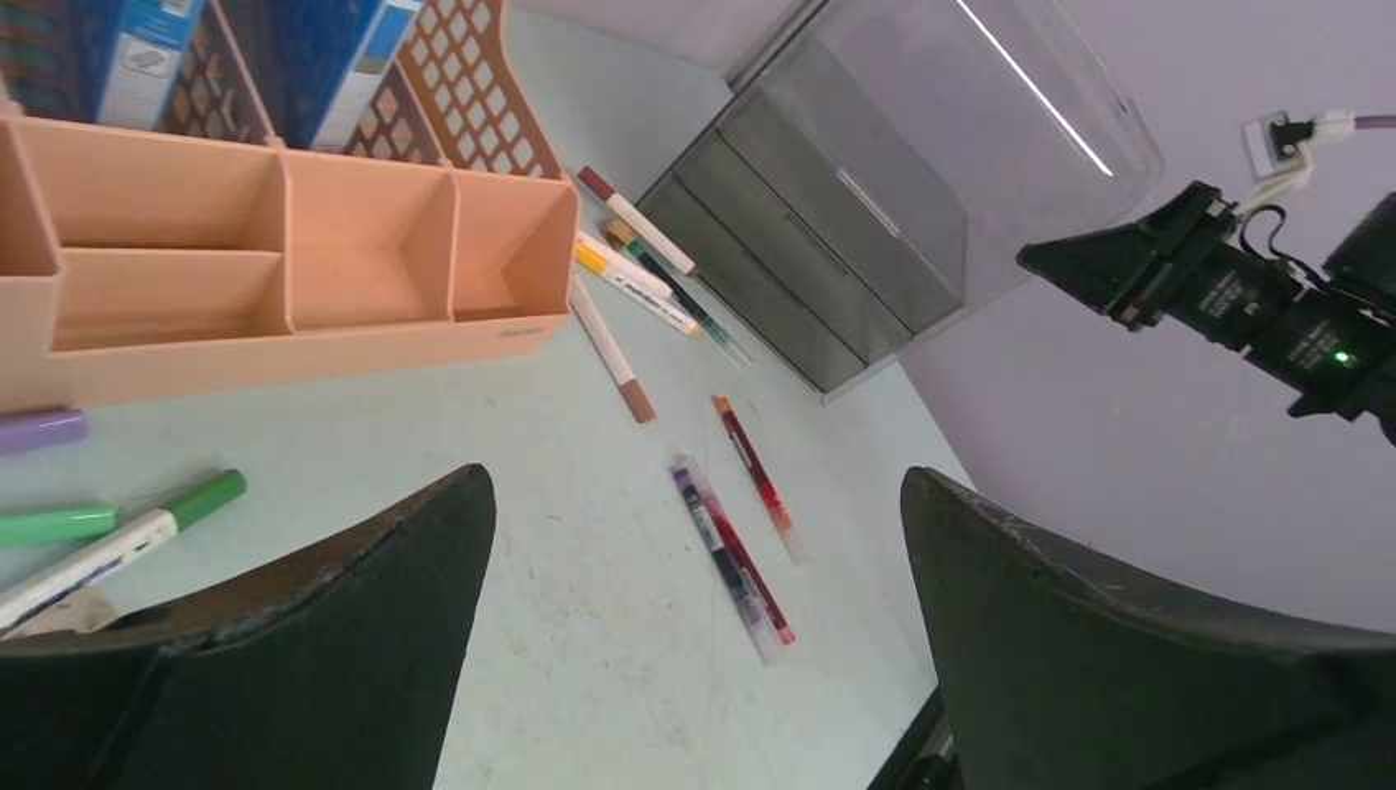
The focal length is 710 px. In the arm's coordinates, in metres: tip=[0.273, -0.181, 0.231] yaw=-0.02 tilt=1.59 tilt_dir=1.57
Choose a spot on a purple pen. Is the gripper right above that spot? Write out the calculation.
Purple pen: at (32, 432)
Going straight down, the gripper lands at: (335, 725)
Gap right in the image ≈ -0.136 m
Gap up in the image ≈ 0.072 m
Image right, in the arm's axes = (cos(yaw), sin(yaw)) = (cos(-0.02), sin(-0.02)) = (1.000, -0.020)
Image up, in the arm's axes = (-sin(yaw), cos(yaw)) = (0.020, 1.000)
Move = gap right × image right + gap up × image up = -0.136 × (1.000, -0.020) + 0.072 × (0.020, 1.000) = (-0.135, 0.075) m
New position = tip + move = (0.273, -0.181) + (-0.135, 0.075) = (0.138, -0.106) m
Length of the move = √((-0.135)² + 0.075²) = 0.154 m
Lined up (within 0.02 m)? 0.154 ≥ 0.02, so no
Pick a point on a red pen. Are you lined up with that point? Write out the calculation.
Red pen: at (782, 522)
Going straight down, the gripper lands at: (335, 725)
Gap right in the image ≈ 0.265 m
Gap up in the image ≈ 0.191 m
Image right, in the arm's axes = (cos(yaw), sin(yaw)) = (cos(-0.02), sin(-0.02)) = (1.000, -0.020)
Image up, in the arm's axes = (-sin(yaw), cos(yaw)) = (0.020, 1.000)
Move = gap right × image right + gap up × image up = 0.265 × (1.000, -0.020) + 0.191 × (0.020, 1.000) = (0.269, 0.186) m
New position = tip + move = (0.273, -0.181) + (0.269, 0.186) = (0.542, 0.005) m
Length of the move = √(0.269² + 0.186²) = 0.327 m
Lined up (within 0.02 m)? 0.327 ≥ 0.02, so no
